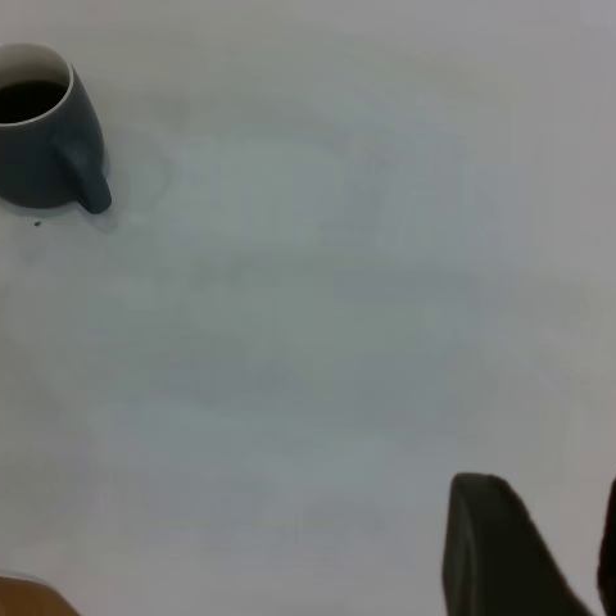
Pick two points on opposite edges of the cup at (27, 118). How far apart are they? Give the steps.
Physical size ≈ 11.5 cm
Edge pixels: (6, 45), (53, 206)
Size in pixels = √((53 − 6)² + (206 − 45)²) = 168 px
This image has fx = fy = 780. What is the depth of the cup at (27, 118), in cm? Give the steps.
Depth = focal length × physical size / size in pixels = 780 × 11.5 / 168 = 53.4 cm
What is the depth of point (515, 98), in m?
0.649
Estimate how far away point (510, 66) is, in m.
0.668
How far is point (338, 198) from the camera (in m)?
0.595
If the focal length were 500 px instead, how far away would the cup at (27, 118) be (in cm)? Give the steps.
Depth = focal length × physical size / size in pixels = 500 × 11.5 / 168 = 34.2 cm
